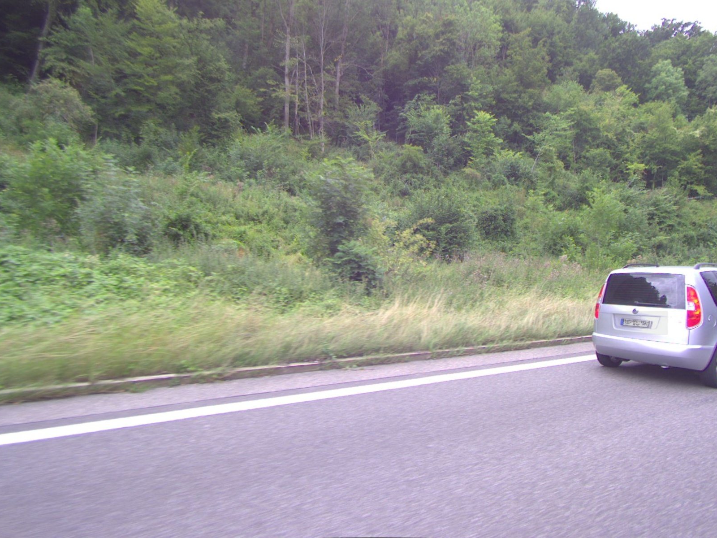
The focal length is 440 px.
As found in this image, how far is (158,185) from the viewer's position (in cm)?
2502

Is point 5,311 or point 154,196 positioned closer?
point 5,311

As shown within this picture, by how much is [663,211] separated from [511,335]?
46498 mm

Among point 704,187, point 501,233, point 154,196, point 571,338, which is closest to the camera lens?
point 571,338

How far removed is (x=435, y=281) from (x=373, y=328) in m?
5.33

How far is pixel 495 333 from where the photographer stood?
28.5ft

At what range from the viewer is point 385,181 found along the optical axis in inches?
1753

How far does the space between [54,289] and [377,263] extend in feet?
22.9

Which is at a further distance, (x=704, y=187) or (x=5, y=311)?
(x=704, y=187)

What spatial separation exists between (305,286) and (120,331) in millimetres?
4516

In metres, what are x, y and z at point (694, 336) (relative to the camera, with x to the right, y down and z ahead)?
(4.27, 0.83, 5.41)

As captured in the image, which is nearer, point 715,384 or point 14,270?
point 715,384

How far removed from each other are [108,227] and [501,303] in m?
10.5

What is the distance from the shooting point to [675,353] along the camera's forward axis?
204 inches

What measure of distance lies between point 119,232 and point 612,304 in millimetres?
12151

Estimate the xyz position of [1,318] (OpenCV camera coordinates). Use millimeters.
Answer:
(-4954, 659, 6368)

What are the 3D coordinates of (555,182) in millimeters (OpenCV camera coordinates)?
(21467, -9019, 47089)

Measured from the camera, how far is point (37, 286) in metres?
8.06

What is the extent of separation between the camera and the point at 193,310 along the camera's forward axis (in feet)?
24.8

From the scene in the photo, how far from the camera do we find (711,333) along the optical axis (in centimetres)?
568

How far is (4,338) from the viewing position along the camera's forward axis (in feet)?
19.3

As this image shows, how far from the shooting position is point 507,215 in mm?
38818

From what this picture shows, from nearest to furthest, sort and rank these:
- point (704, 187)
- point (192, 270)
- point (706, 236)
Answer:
point (192, 270) < point (706, 236) < point (704, 187)
